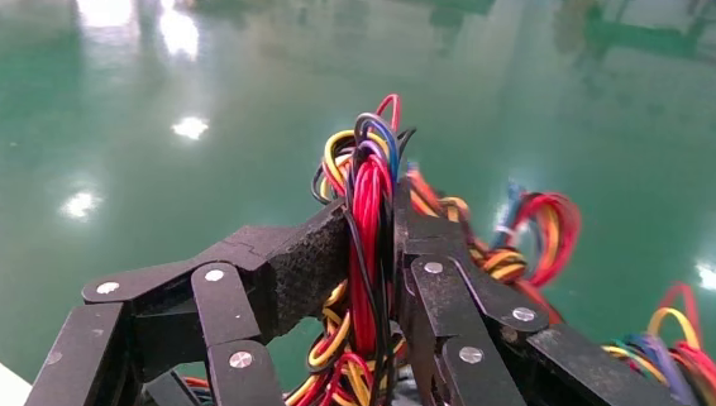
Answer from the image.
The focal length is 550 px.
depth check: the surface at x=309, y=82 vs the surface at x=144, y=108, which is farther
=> the surface at x=309, y=82
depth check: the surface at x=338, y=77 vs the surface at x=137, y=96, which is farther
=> the surface at x=338, y=77
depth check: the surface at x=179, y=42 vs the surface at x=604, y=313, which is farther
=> the surface at x=179, y=42
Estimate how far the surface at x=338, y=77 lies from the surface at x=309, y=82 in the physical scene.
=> 0.20 metres
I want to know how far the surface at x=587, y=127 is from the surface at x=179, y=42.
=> 2.36 metres
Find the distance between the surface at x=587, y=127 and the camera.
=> 2.98 metres
